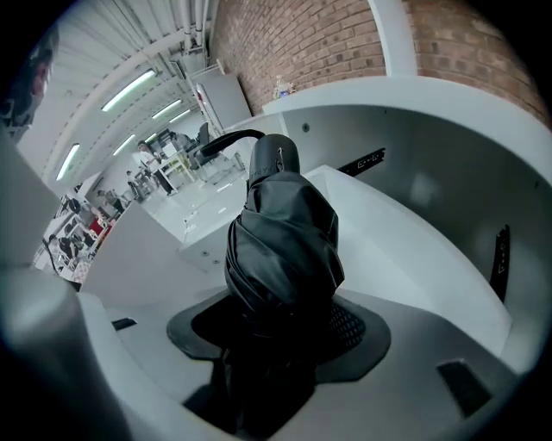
* **more distant of the folded black fabric umbrella / the point at (191, 123):** the point at (191, 123)
* **the point at (209, 177) vs the point at (310, 133) closest:** the point at (310, 133)
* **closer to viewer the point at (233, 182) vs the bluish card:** not found
